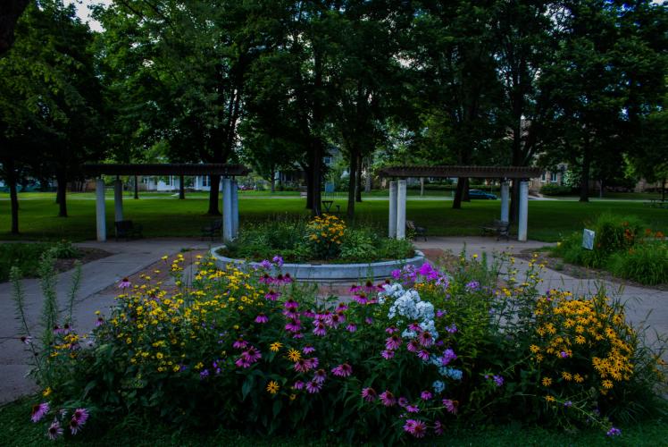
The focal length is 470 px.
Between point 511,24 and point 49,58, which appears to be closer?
point 49,58

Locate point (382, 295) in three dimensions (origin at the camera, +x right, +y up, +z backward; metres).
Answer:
(0.41, -0.60, -3.96)

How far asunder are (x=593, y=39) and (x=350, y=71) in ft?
35.6

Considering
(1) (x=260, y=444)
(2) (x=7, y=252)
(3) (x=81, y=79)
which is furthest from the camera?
(3) (x=81, y=79)

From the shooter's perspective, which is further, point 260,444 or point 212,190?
point 212,190

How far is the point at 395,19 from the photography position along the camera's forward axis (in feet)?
73.9

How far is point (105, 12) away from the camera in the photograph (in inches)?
656

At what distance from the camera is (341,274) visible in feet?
30.9

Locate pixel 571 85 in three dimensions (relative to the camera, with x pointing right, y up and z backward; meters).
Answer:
(9.65, 5.60, -19.22)

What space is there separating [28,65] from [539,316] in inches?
465

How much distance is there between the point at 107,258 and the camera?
13062 millimetres

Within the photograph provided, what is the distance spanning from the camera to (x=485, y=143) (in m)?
24.7

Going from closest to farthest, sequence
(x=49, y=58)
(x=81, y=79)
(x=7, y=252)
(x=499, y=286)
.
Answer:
1. (x=499, y=286)
2. (x=7, y=252)
3. (x=49, y=58)
4. (x=81, y=79)

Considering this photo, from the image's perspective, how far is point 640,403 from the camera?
3852 millimetres

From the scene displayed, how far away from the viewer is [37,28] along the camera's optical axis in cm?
1223

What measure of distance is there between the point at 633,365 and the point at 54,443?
174 inches

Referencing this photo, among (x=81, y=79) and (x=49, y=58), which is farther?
(x=81, y=79)

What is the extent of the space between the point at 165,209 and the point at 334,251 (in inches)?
1049

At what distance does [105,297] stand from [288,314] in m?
5.92

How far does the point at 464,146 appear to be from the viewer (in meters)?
22.7

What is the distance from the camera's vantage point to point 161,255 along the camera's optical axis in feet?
46.0

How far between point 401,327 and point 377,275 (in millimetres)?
6156

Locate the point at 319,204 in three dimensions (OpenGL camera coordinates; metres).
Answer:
(-0.77, 1.00, -24.73)
